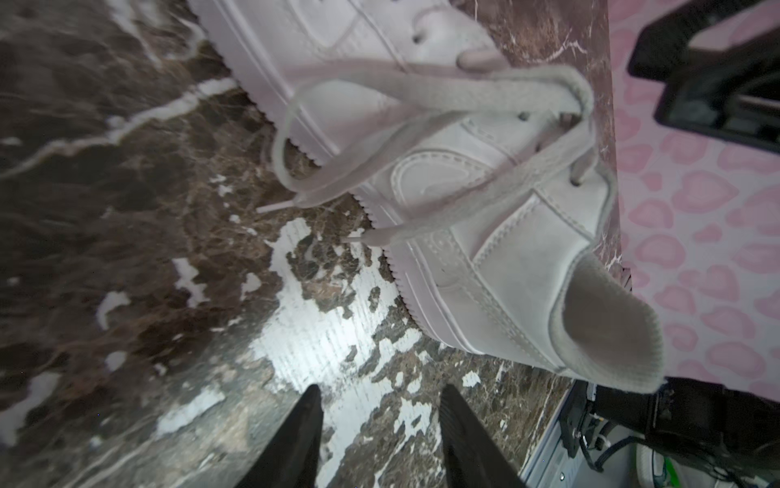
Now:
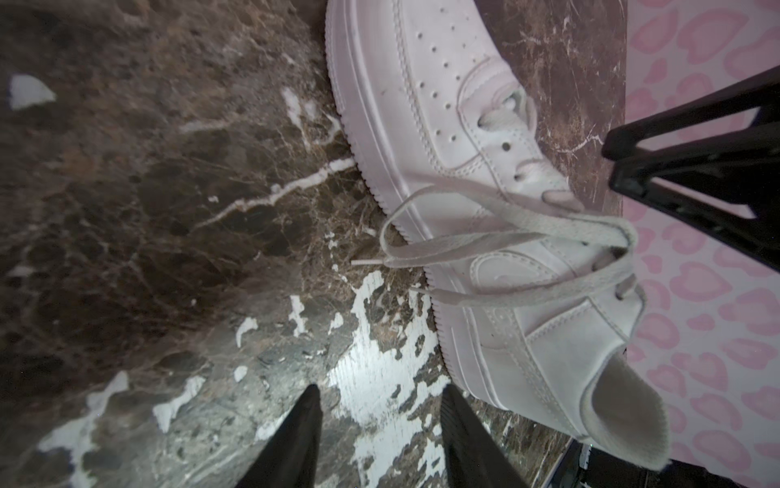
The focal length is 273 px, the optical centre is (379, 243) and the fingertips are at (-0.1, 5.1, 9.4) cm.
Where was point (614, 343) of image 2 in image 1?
[576, 246]
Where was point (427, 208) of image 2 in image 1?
[324, 114]
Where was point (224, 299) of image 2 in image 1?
[66, 273]
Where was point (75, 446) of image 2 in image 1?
out of view
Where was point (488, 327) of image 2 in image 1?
[435, 261]
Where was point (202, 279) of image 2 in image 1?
[20, 251]
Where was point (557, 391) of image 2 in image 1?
[521, 321]
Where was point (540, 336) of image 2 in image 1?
[487, 256]
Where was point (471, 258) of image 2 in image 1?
[387, 171]
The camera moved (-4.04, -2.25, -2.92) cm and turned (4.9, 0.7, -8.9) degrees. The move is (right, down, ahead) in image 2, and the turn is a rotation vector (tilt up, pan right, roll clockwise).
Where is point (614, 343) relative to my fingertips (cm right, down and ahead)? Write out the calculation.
In image 1: (576, 246)
Lens distortion: small
With the camera's turn undone = (576, 246) rotated by (-4.9, -0.7, 8.9) degrees = (568, 300)
Shift in x = 568 - 614 = -46 px
Pixels from centre = 568 - 379 = 189 px
Depth = (focal length × move right - pixels from centre × move ahead) / shift = (273 × (-4.04) - 189 × (-2.92)) / (-46) = (-1102.92 - (-551.88)) / (-46) = -551.04 / (-46) = 12.0 cm
Right of the camera ≈ 10.4 cm
Down from the camera ≈ 4.1 cm
From the fingertips = (right, down, depth) - fingertips = (10.4, 4.1, 12.0) - (-0.1, 5.1, 9.4) = (10.5, -1.0, 2.6) cm
If I closed now, would that point be between the fingertips? no
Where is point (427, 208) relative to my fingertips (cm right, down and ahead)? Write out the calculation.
In image 1: (324, 114)
Lens distortion: small
With the camera's turn undone = (324, 114) rotated by (-4.9, -0.7, 8.9) degrees = (341, 134)
Shift in x = 341 - 427 = -86 px
Pixels from centre = 341 - 379 = -38 px
Depth = (focal length × move right - pixels from centre × move ahead) / shift = (273 × (-4.04) - (-38) × (-2.92)) / (-86) = (-1102.92 - 110.96) / (-86) = -1213.88 / (-86) = 14.1 cm
Right of the camera = (x - centre x) × depth / focal length = (427 - 379) × 14.1 / 273 = 2.5 cm
Down from the camera = (y - centre y) × depth / focal length = (208 - 243) × 14.1 / 273 = -1.8 cm
From the fingertips = (right, down, depth) - fingertips = (2.5, -1.8, 14.1) - (-0.1, 5.1, 9.4) = (2.6, -6.9, 4.7) cm
If I closed now, would that point be between the fingertips? no
